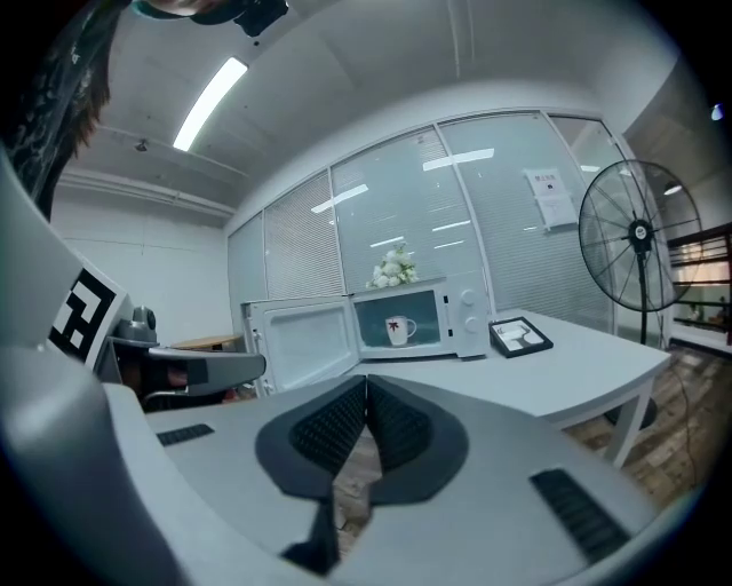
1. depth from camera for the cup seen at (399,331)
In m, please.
0.567 m
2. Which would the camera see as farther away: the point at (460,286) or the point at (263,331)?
the point at (460,286)
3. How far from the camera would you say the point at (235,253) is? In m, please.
2.292 m
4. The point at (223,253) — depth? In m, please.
2.407 m
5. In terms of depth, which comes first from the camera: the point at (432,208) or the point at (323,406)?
the point at (323,406)
